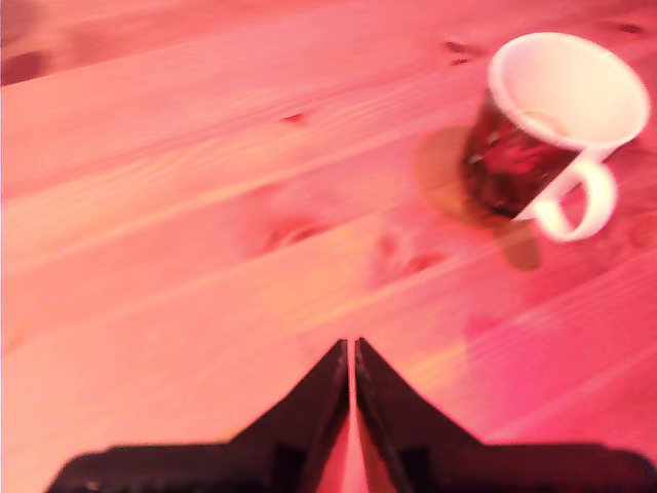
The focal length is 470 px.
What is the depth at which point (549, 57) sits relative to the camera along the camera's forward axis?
26.7cm

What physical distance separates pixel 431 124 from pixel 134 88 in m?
0.205

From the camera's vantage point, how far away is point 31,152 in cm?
29.0

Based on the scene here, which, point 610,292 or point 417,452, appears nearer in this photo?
point 417,452

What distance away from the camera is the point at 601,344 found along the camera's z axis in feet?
0.861

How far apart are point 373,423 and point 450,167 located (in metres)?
0.247

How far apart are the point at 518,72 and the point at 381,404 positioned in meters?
0.245

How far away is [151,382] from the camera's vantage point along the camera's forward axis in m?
0.234

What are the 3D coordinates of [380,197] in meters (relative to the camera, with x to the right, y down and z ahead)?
(0.034, -0.031, 0.296)

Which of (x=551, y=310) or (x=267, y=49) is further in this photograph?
(x=267, y=49)

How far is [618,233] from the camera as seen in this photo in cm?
29.8

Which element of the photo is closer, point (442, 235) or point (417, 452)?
point (417, 452)

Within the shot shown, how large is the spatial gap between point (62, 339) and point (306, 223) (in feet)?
0.474

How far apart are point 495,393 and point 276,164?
186mm

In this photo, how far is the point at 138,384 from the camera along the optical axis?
233mm

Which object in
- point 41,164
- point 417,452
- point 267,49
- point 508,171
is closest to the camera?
point 417,452

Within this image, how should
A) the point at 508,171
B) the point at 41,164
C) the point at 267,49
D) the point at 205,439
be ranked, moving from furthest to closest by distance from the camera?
the point at 267,49 > the point at 41,164 > the point at 508,171 > the point at 205,439

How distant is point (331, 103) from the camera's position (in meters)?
0.328

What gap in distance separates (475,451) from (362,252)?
0.222 m

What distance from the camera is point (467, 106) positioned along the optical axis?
13.28 inches

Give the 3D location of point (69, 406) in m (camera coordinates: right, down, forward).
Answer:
(-0.124, 0.077, 0.226)

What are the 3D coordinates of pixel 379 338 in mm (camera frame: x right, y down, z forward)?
(28, 50, 254)

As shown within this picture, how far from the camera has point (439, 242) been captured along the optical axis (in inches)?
11.21
